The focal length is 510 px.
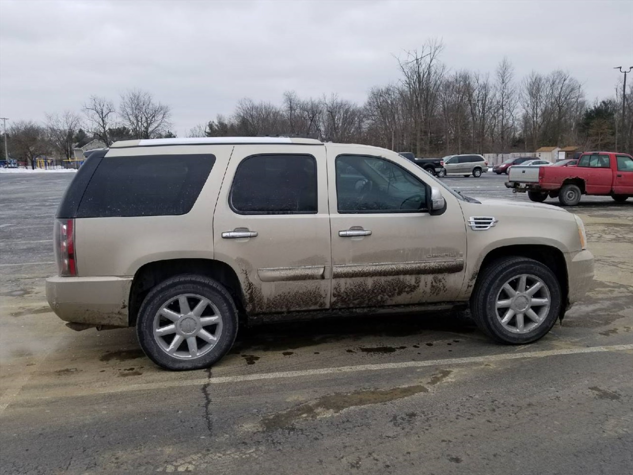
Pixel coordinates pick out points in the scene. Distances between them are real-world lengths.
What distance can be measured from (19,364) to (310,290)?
8.70 feet

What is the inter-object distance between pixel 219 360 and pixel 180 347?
13.4 inches

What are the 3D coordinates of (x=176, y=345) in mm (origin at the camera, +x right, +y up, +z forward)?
(-1135, -874, 4129)

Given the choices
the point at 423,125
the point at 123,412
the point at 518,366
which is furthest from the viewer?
the point at 423,125

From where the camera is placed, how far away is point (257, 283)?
13.6 ft

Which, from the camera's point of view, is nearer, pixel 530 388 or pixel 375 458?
pixel 375 458

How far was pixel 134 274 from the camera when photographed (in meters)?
3.99

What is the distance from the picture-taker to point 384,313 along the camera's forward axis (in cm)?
452

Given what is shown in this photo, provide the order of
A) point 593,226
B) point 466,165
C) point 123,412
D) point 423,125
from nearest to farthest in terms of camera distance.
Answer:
point 123,412
point 593,226
point 466,165
point 423,125

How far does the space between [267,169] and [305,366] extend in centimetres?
169

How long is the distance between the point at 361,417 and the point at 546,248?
8.16ft

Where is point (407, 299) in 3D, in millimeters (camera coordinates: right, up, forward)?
(800, -544, 4453)

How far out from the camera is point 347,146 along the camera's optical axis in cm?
448

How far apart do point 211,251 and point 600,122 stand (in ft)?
266

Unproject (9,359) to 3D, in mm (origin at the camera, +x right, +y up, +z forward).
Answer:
(-2767, -1099, 4582)

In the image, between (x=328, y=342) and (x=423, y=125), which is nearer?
(x=328, y=342)

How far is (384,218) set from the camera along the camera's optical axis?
169 inches

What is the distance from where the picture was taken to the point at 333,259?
4.21 meters

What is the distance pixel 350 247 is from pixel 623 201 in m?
18.5

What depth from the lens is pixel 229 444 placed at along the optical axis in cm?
311

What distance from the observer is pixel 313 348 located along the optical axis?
4.70 meters

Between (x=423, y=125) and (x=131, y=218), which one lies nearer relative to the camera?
(x=131, y=218)

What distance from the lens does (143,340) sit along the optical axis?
404 cm
